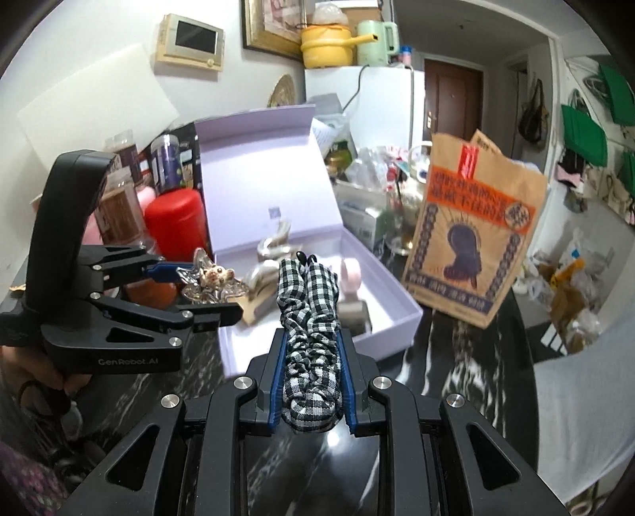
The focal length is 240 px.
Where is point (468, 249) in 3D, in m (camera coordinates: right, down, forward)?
(0.194, -0.027, 0.260)

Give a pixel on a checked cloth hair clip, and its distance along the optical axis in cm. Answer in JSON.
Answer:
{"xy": [314, 318], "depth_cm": 11.5}

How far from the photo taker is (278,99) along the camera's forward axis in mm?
574

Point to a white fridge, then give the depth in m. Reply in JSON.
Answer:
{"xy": [381, 85], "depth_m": 0.742}

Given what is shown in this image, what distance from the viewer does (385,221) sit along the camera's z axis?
44.8 cm

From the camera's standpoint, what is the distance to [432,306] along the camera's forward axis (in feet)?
1.075

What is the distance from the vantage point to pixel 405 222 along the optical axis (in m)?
0.464

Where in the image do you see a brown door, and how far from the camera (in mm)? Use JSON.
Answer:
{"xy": [453, 99], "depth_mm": 2464}

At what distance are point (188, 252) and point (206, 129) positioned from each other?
8.81 inches

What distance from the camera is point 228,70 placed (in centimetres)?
53.6

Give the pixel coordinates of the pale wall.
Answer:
(79, 40)

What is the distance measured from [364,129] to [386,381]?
40.86 inches

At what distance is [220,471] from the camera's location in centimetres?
4.0

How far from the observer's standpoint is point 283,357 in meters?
0.095

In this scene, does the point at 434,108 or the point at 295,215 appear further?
the point at 434,108

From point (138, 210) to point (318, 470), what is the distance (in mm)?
391

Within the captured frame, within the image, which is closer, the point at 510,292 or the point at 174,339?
the point at 174,339

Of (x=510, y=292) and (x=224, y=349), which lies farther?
(x=510, y=292)

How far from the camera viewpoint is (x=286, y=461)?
182 mm

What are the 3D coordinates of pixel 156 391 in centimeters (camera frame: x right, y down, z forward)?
(-19.5, 15.1, 23.3)

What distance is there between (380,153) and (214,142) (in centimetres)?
59.8
